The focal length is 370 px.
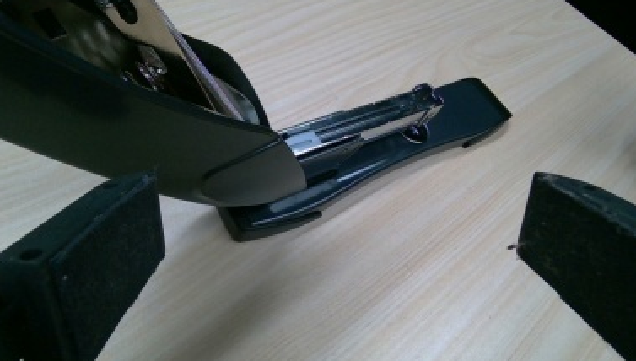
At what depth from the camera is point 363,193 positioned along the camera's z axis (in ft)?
0.753

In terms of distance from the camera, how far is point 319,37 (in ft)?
0.974

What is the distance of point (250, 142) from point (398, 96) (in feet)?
0.425

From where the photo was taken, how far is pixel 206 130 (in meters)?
0.105

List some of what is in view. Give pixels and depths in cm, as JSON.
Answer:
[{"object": "bright metal staple channel", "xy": [363, 122], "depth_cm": 20.3}]

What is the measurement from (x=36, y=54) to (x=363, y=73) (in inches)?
9.62

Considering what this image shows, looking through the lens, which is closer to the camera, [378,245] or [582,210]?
[582,210]

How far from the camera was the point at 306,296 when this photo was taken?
18.7 centimetres

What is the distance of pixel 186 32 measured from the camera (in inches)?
10.31

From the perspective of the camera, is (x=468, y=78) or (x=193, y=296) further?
(x=468, y=78)

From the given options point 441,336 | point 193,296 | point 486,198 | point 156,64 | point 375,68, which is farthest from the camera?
point 375,68

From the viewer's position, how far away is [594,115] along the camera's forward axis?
34.1 cm

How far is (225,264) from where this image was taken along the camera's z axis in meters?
0.185

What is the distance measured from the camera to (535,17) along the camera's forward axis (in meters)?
0.411

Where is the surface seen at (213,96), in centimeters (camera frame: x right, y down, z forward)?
(-3.4, -2.7, 11.8)

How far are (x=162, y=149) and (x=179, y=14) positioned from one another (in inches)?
8.31

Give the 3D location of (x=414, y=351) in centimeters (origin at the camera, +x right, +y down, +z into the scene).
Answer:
(4.9, 8.8, 18.6)

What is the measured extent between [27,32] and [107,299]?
0.053 meters
